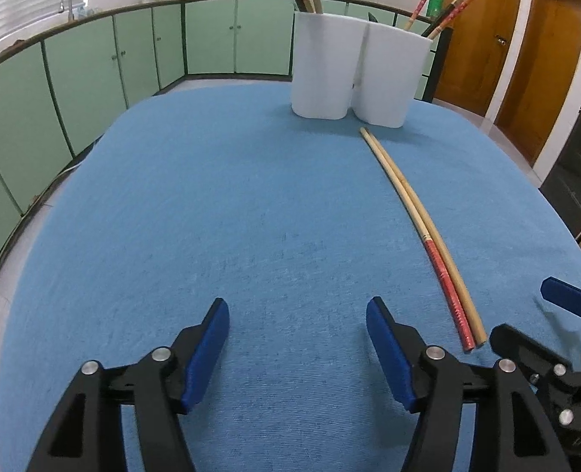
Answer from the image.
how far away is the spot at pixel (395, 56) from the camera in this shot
Looks like 8.2 inches.

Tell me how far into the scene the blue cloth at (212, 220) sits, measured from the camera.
Roughly 6.6 inches.

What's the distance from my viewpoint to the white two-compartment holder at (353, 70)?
The camera is 9.0 inches from the white two-compartment holder at (353, 70).

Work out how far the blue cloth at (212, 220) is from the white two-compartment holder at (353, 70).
About 8.3 inches, straight-line.

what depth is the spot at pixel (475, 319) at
I'd estimate 4.9 inches.

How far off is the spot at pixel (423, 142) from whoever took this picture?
The spot at pixel (423, 142) sits about 10.6 inches away.

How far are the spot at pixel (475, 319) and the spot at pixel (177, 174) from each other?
Best guess: 9.3 inches.

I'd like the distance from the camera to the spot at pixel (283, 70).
That's 70.9 inches.

